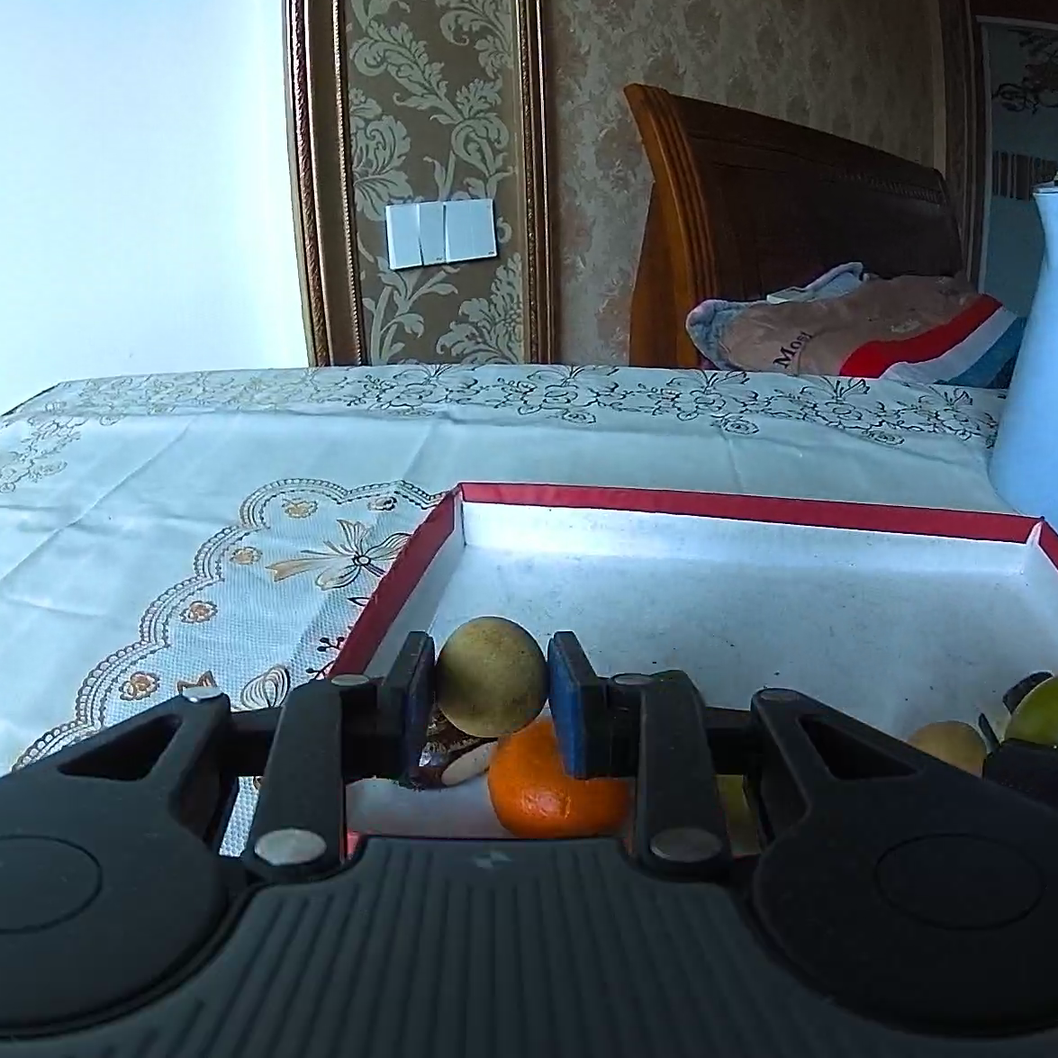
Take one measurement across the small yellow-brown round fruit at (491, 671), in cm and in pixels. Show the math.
Physical span ≈ 2.7 cm
Edges: (491, 617), (491, 736)
Span in pixels = 736 − 617 = 119 px
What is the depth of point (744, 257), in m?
1.200
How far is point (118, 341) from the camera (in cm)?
76.3
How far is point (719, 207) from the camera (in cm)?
114.0
